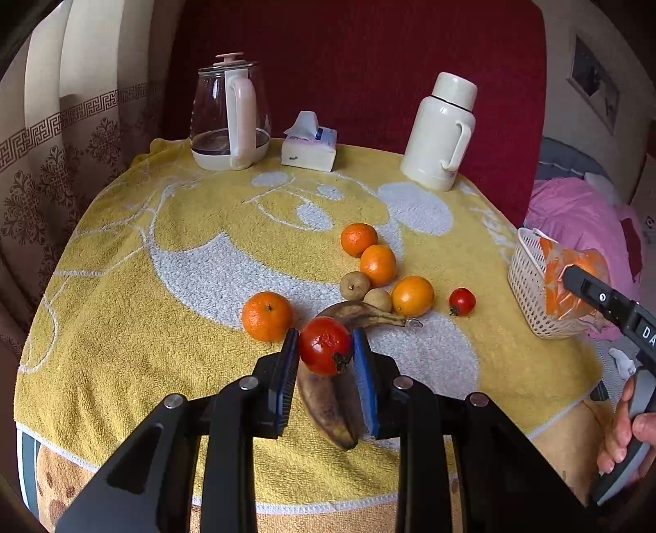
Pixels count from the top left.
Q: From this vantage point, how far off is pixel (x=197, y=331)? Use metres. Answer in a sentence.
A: Pixel (x=197, y=331) has a depth from the camera of 0.184 metres.
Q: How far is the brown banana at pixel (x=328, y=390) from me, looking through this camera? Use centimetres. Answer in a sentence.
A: The brown banana at pixel (x=328, y=390) has a depth from the camera of 14.4 centimetres.
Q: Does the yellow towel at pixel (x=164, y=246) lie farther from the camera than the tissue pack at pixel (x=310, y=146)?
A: No.
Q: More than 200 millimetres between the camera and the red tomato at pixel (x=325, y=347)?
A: No.
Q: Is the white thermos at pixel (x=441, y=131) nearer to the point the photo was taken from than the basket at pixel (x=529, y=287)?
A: No.
